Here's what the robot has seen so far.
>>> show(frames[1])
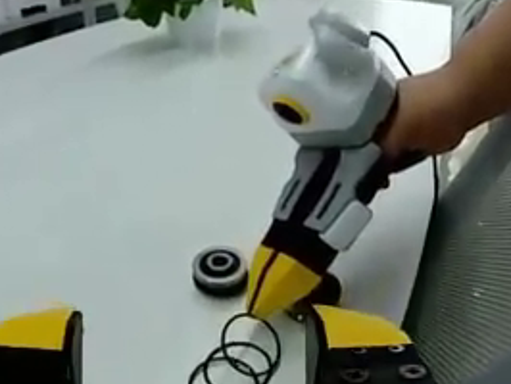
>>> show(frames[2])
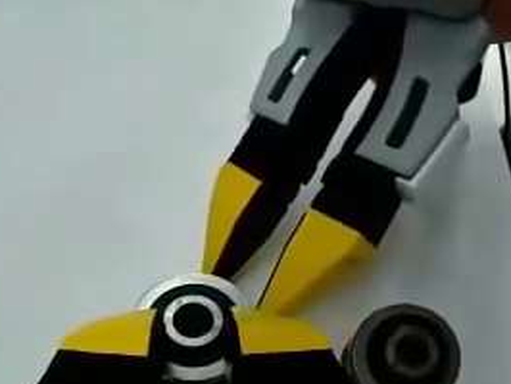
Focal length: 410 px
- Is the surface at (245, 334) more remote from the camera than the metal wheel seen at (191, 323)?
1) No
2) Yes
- 1) No
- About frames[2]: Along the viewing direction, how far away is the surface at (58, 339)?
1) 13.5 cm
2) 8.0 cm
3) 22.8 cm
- 1) 13.5 cm
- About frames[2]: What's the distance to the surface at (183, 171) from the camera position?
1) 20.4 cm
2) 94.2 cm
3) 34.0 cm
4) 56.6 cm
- 1) 20.4 cm
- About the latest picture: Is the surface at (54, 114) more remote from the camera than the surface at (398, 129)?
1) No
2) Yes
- 2) Yes
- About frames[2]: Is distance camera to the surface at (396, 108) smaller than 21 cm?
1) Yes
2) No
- 1) Yes
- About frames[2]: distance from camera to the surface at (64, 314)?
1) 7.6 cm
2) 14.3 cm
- 2) 14.3 cm
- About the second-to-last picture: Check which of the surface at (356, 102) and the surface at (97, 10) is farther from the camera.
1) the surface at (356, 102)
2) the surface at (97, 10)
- 2) the surface at (97, 10)
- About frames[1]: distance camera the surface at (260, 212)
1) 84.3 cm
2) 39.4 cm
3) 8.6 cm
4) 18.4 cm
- 2) 39.4 cm
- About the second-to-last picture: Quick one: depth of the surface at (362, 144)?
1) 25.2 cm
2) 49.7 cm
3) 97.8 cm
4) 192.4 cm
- 1) 25.2 cm
